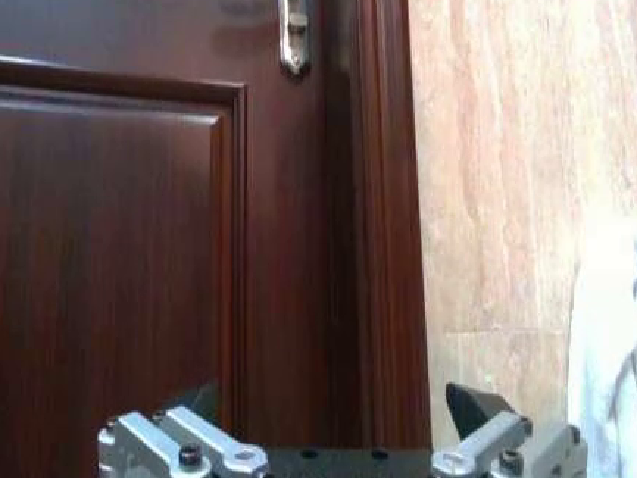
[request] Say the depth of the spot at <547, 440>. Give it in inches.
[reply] 6 inches.
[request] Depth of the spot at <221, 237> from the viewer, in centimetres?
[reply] 63 centimetres.
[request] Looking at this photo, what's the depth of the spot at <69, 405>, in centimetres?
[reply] 55 centimetres.
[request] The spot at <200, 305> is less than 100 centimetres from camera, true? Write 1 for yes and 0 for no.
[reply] 1
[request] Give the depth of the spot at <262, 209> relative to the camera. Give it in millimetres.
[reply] 646 millimetres.
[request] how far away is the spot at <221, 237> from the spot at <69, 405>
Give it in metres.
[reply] 0.23 metres.
